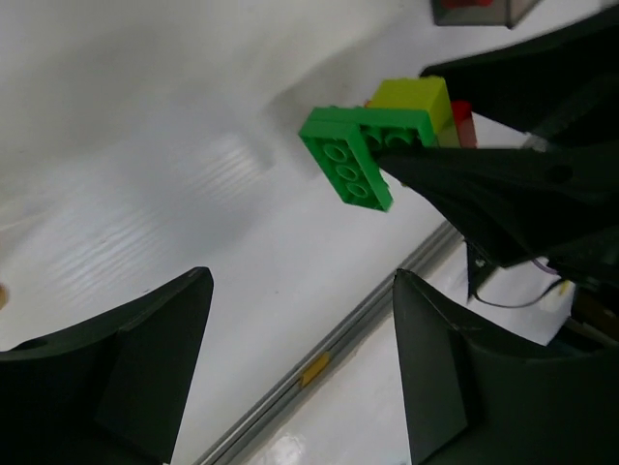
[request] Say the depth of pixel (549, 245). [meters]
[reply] roughly 0.15 meters
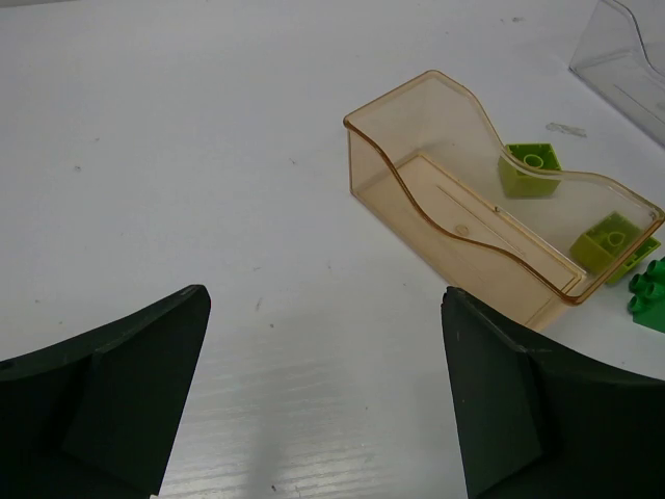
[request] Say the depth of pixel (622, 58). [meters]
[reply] roughly 0.33 meters
